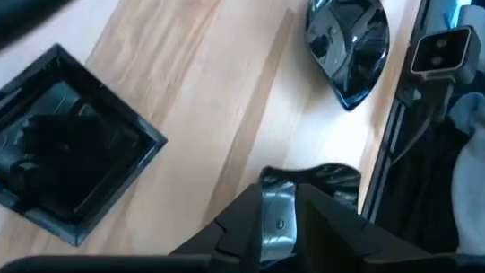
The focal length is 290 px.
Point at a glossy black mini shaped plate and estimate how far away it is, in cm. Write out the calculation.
Pixel: (63, 145)
Edge pixels: (2, 205), (104, 85)
Span in the image = √((104 - 2)² + (205 - 85)²) = 157 px
Real span ≈ 6.3 cm
Distance = focal length × real span / span in the image = 290 × 6.3 / 157 = 11.6 cm
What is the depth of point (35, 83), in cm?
12.1
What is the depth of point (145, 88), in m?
0.154
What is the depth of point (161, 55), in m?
0.157
